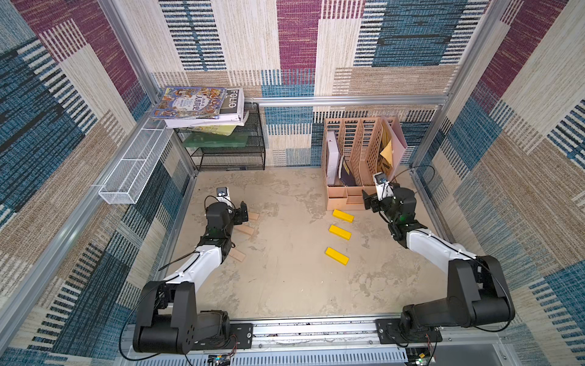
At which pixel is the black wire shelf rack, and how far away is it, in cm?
(252, 156), 121.2 cm
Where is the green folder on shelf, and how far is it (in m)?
(235, 140), 1.020 m
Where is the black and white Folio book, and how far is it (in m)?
(232, 113), 0.814 m
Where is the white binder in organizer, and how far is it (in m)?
(333, 149), 1.007 m
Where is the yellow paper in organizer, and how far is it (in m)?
(387, 152), 0.923 m
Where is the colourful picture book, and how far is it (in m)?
(174, 102), 0.830 m
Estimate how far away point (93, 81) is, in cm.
65.6
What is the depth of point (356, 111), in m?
1.029
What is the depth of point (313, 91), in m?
0.947
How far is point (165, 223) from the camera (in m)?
1.010
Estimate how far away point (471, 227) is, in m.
0.883
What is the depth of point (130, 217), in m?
0.798
